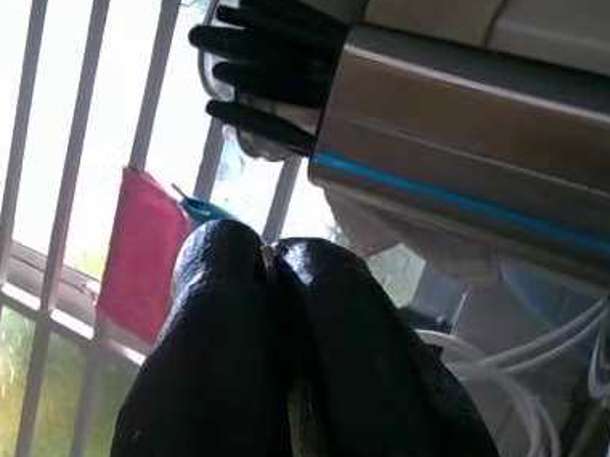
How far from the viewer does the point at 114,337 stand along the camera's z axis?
2.785 feet

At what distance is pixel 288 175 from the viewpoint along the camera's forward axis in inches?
28.23

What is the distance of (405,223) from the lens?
1.695 ft

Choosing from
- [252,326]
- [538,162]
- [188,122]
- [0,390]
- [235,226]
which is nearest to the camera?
[252,326]

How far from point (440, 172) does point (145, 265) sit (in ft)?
1.67

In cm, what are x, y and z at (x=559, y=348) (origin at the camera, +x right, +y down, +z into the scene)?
(20.3, 9.8, 53.2)

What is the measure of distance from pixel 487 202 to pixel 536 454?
0.22 meters

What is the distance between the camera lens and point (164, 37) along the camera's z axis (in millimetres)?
763

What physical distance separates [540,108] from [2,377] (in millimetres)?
916

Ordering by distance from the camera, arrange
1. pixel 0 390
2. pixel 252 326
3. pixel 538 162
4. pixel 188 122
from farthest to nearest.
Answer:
pixel 0 390 → pixel 188 122 → pixel 538 162 → pixel 252 326

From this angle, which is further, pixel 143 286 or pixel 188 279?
pixel 143 286

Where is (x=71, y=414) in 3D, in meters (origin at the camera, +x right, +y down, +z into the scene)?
(-0.359, 0.286, 0.923)

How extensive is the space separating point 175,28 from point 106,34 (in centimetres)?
10.9

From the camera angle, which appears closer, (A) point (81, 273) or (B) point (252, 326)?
(B) point (252, 326)

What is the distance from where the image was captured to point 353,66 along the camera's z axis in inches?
15.36

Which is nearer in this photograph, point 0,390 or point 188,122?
point 188,122

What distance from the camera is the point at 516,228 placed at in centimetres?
37.1

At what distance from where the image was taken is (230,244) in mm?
85

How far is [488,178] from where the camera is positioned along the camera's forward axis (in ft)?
1.21

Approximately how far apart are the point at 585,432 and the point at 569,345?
0.282 feet

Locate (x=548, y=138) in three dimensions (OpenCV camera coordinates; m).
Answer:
(0.125, -0.047, 0.350)

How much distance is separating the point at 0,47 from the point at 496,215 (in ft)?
2.55

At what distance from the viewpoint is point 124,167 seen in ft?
2.60
